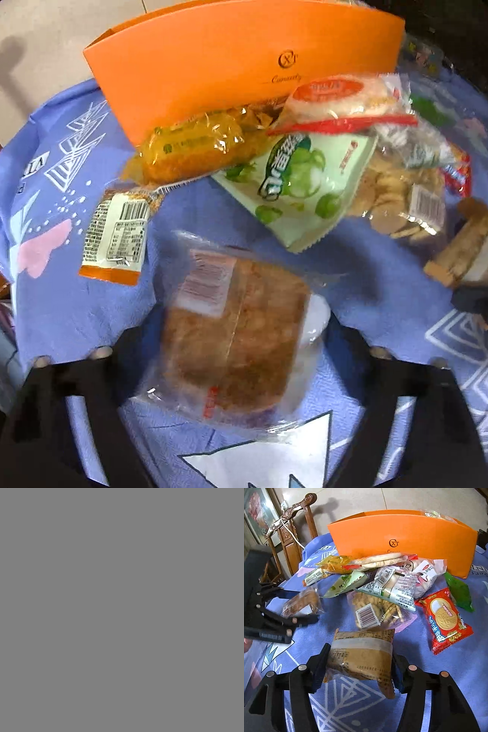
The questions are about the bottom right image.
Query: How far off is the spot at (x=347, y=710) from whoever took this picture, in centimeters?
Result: 9.0 cm or so.
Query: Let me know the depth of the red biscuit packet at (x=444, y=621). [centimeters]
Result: About 11.6 cm.
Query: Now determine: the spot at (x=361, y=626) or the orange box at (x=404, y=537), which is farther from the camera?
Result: The orange box at (x=404, y=537), by depth.
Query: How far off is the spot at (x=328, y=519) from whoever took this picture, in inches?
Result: Maybe 18.6 in.
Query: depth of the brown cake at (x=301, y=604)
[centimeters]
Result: Estimated at 17.6 cm.
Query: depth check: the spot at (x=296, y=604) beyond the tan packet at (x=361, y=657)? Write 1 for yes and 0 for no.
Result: 1
